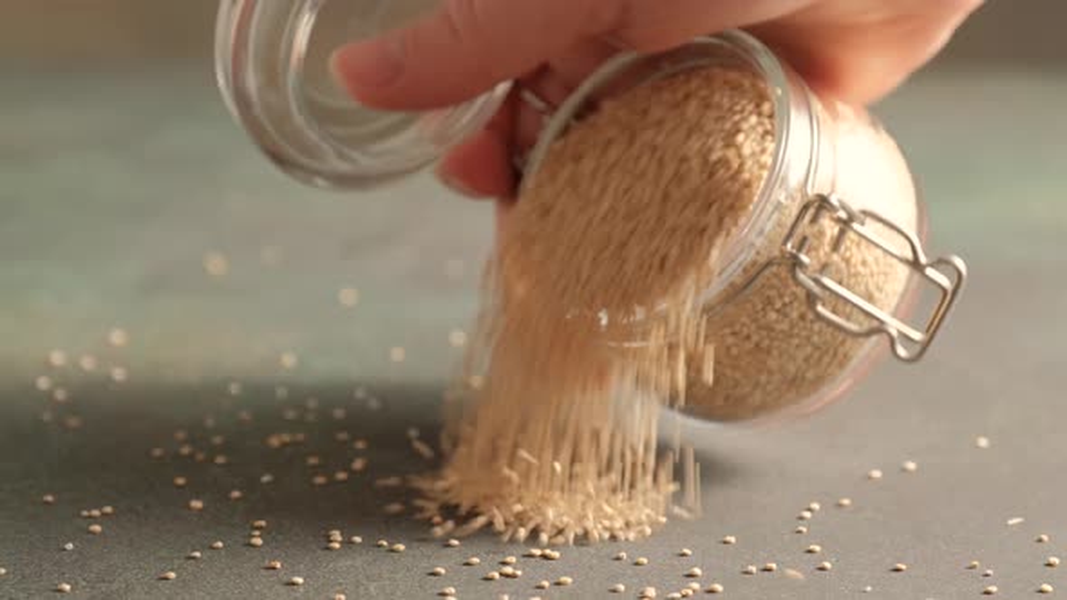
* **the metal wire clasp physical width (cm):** 2.1
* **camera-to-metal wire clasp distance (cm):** 46.9
